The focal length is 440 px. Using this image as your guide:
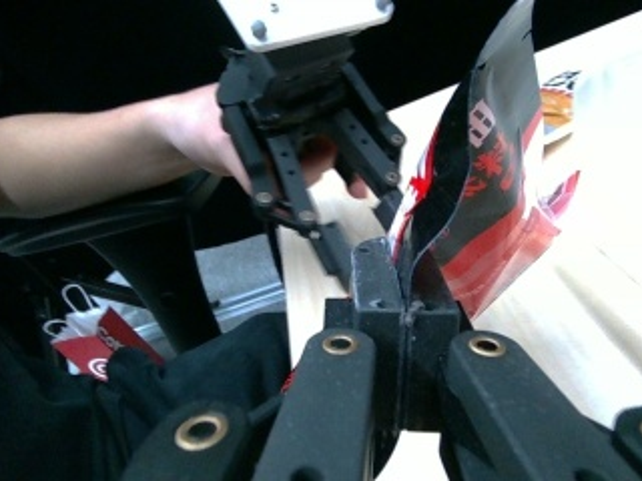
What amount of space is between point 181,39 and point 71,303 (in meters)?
0.707

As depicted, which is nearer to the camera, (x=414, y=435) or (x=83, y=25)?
(x=414, y=435)

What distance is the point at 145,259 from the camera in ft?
1.424

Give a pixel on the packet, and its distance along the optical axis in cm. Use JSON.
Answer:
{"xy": [482, 181], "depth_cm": 8.4}

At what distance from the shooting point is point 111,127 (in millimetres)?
362

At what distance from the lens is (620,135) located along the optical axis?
0.245 m

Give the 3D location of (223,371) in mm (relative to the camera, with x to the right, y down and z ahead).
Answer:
(-75, 103, 345)

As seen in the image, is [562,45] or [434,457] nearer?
[434,457]

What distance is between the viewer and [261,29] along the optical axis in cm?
18.2

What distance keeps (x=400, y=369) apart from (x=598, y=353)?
0.173 meters

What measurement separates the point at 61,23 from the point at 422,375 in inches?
44.38

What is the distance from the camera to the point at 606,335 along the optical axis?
0.677ft

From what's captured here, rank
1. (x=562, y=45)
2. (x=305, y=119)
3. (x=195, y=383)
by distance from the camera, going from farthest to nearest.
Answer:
1. (x=562, y=45)
2. (x=195, y=383)
3. (x=305, y=119)

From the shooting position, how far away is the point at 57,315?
1180 mm

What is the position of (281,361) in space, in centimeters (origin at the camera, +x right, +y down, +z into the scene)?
(-2.9, 9.4, 33.9)

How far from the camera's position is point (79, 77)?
996 millimetres

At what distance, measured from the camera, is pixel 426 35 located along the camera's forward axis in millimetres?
847
